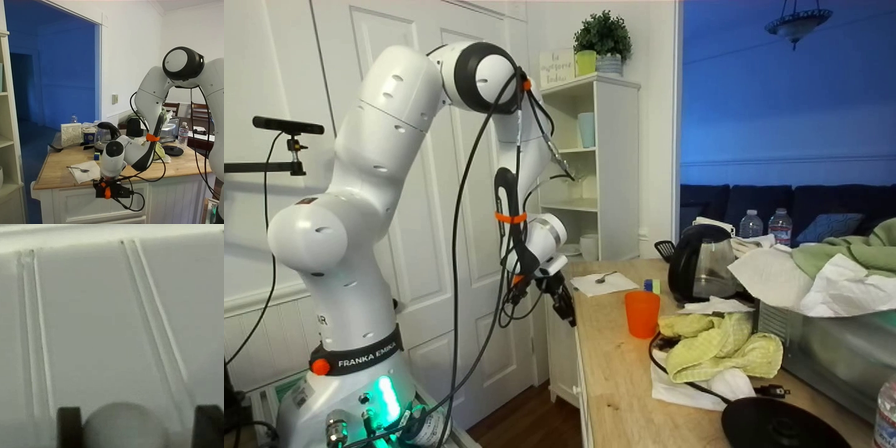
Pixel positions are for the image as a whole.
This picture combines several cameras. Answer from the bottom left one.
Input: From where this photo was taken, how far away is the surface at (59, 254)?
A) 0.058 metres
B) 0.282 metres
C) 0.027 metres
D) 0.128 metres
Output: B
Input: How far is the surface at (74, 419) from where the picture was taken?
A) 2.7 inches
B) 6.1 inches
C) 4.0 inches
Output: B
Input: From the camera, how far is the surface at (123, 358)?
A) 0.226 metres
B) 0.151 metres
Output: A
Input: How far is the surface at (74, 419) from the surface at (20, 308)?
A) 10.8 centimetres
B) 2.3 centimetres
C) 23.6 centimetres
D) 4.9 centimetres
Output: A
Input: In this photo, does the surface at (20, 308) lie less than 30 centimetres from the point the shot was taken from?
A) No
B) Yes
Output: B
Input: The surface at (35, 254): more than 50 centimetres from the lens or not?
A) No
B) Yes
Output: A
